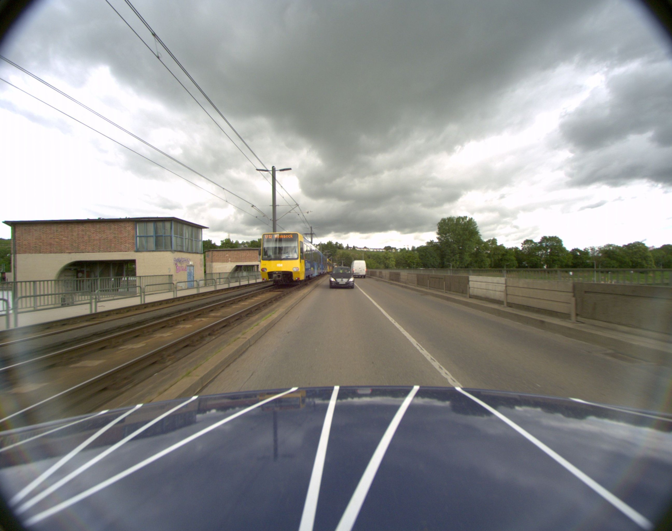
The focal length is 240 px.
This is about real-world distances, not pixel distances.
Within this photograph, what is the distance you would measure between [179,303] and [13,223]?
18.0m

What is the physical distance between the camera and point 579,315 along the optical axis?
508 centimetres

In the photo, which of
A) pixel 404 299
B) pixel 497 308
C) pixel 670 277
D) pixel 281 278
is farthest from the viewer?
pixel 281 278

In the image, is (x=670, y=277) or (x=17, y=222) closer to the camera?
(x=670, y=277)

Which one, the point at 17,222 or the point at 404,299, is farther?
the point at 17,222

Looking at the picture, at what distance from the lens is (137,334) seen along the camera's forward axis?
17.0ft

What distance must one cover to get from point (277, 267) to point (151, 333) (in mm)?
9122

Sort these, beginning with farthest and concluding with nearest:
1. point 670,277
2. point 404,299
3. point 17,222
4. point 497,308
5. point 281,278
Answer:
point 17,222
point 281,278
point 404,299
point 497,308
point 670,277

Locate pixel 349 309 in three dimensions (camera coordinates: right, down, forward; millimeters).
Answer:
(457, 1603, 9036)

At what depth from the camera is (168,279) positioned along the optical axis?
17.3 metres

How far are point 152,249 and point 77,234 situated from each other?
5565mm

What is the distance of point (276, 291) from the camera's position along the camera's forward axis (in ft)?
50.4

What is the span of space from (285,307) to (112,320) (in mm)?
5504

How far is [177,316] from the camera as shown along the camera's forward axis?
7188 millimetres

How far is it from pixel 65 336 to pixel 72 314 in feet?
19.7

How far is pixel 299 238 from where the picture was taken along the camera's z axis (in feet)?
48.7

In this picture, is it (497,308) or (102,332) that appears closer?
(102,332)

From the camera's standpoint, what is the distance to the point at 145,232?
57.5 ft

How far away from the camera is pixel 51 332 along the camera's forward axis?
613cm

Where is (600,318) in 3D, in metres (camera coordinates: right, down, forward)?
(5.15, 0.98, 4.61)

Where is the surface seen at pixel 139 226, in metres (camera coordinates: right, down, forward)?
(-14.67, -3.07, 17.51)

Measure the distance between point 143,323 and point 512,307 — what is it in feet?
33.5

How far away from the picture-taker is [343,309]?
9.11 m
